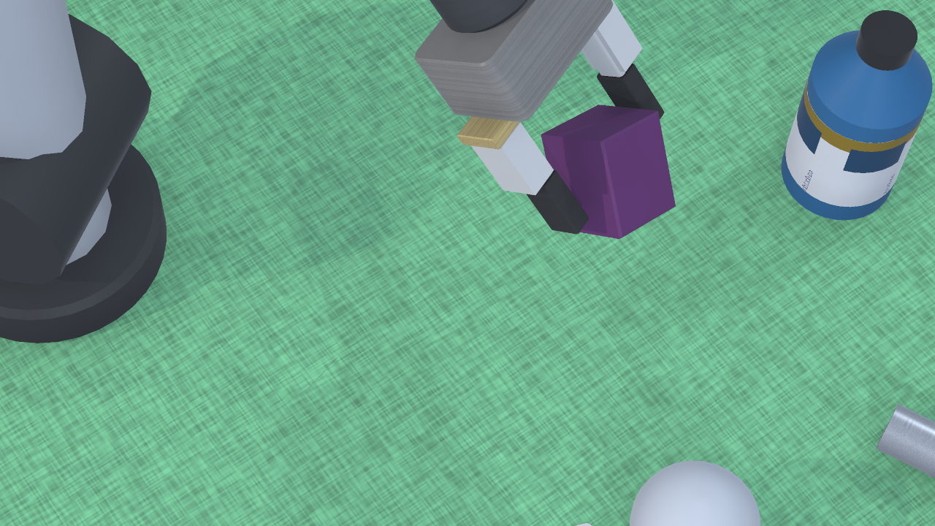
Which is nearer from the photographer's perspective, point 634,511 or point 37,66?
point 37,66

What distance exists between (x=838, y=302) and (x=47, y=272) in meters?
0.438

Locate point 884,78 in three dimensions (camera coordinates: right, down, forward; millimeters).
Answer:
(222, -98, 1012)

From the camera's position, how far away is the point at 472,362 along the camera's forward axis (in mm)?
1053

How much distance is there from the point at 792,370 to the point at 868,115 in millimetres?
147

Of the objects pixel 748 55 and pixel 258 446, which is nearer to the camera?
pixel 258 446

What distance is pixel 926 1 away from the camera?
1.188 meters

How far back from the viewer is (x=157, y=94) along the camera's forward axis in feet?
3.722

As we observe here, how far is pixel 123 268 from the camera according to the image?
103.5 cm

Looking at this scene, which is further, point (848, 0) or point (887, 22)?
point (848, 0)

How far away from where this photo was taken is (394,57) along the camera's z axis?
1153mm

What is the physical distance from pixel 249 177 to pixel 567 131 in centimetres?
34.0

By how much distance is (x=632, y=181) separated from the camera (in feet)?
2.645

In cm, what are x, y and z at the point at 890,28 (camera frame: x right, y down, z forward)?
(22.3, -12.4, 100.6)

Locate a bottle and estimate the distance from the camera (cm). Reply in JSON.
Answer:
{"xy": [857, 118], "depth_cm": 102.3}

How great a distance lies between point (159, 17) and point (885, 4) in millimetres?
449

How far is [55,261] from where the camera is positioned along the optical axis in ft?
3.170

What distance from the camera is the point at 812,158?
3.514ft
